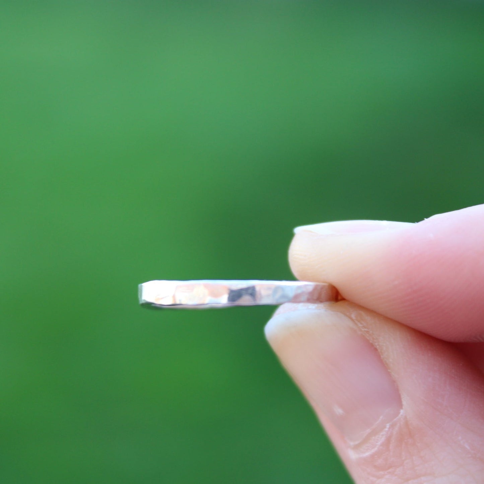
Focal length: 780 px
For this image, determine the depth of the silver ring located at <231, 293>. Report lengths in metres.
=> Approx. 0.079 metres
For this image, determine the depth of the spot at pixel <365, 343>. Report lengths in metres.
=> Approx. 0.089 metres
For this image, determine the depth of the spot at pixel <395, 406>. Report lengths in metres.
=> Approx. 0.086 metres
